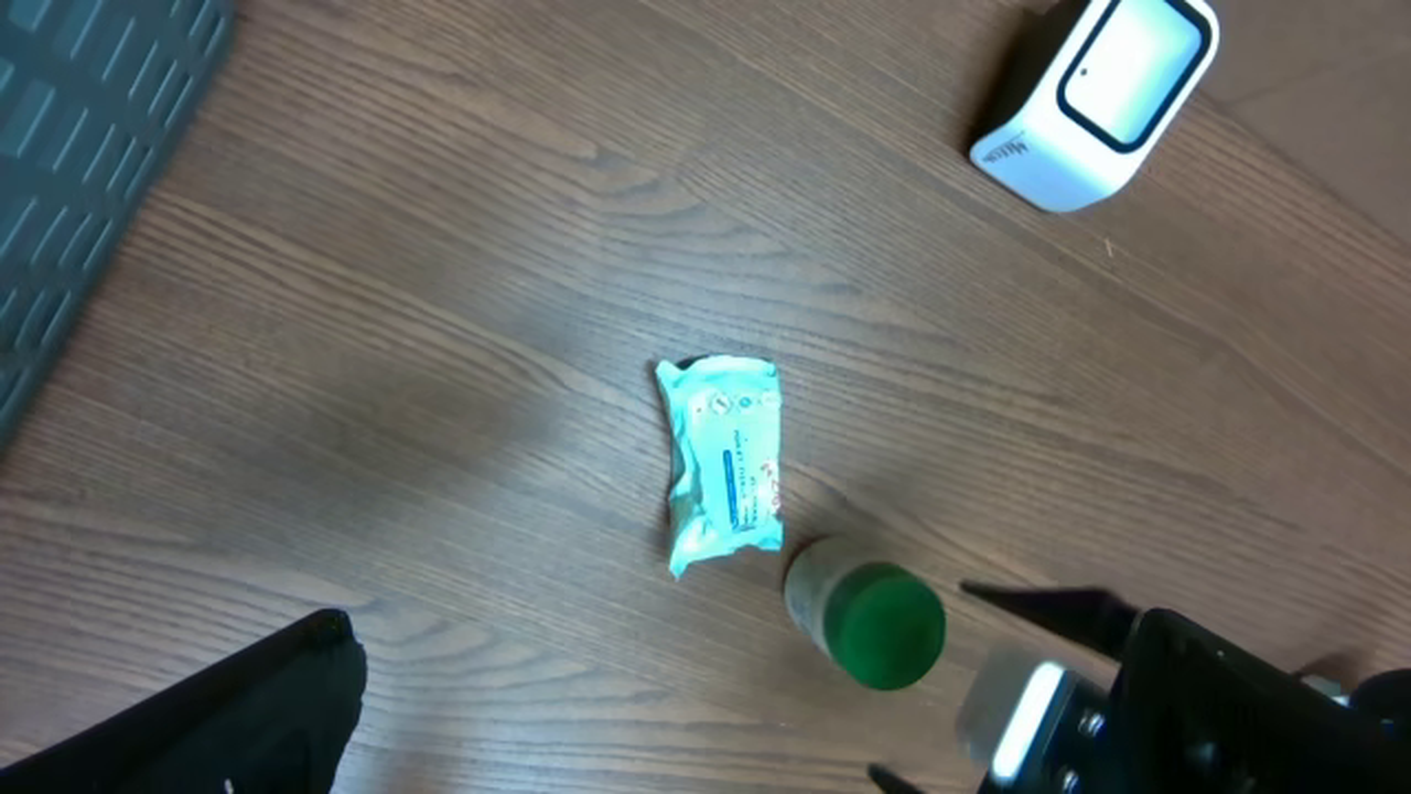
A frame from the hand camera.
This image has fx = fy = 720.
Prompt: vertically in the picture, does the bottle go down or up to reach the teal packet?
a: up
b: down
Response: a

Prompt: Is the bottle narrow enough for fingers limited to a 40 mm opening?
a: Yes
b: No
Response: b

